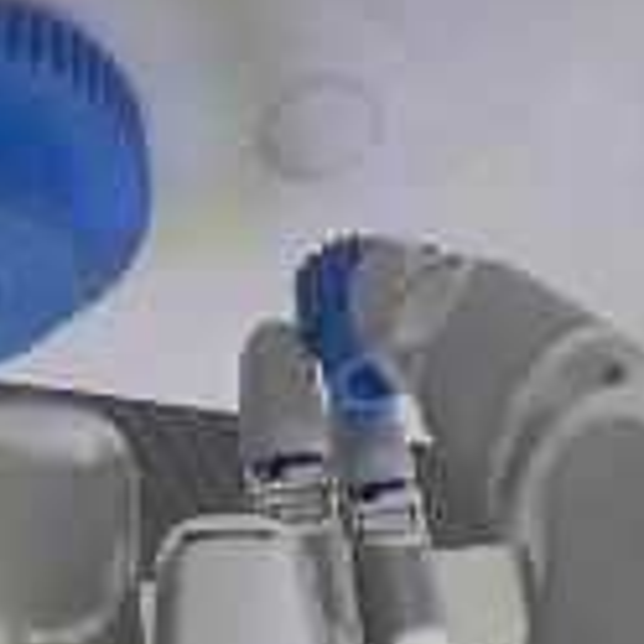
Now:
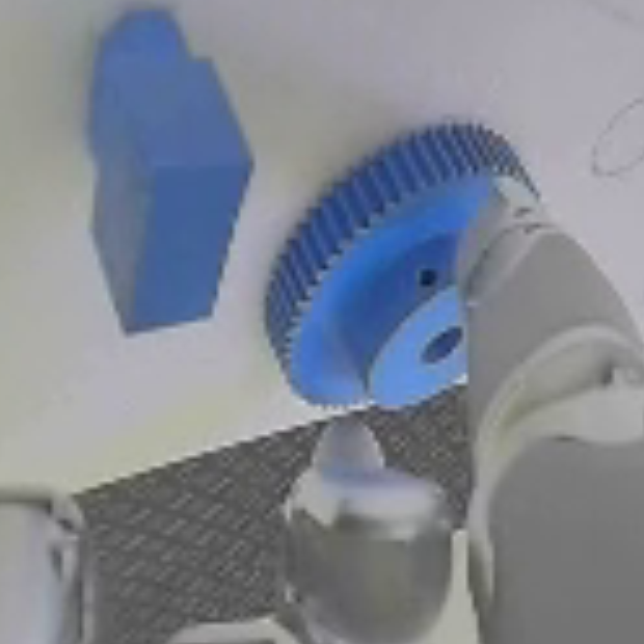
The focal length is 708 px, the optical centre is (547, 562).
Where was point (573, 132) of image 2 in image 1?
[222, 88]
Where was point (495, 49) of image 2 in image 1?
out of view
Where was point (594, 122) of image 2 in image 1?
[253, 84]
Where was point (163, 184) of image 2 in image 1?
moved
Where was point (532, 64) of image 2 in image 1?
out of view
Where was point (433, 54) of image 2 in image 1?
out of view
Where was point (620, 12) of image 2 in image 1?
out of view
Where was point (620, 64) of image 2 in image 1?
[286, 7]
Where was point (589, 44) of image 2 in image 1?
out of view
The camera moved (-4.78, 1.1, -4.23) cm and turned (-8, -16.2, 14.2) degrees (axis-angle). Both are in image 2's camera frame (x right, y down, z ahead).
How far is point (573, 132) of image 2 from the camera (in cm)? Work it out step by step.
Same point in image 1: (222, 88)
Lens distortion: too large to triangulate
Estimated depth ≈ 15.0 cm
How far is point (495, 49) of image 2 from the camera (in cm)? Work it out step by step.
Same point in image 1: out of view, so can't triangulate
Estimated depth ≈ 11.3 cm
